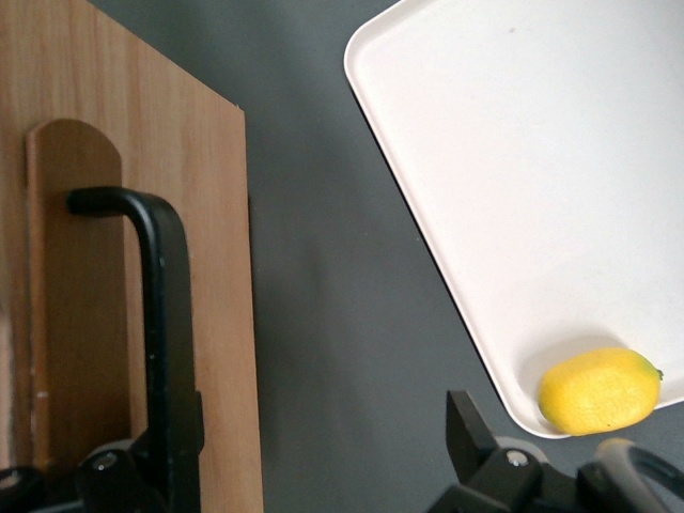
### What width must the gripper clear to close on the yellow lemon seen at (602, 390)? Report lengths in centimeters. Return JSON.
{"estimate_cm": 5.4}

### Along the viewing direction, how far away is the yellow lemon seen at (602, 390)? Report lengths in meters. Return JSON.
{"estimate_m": 0.284}

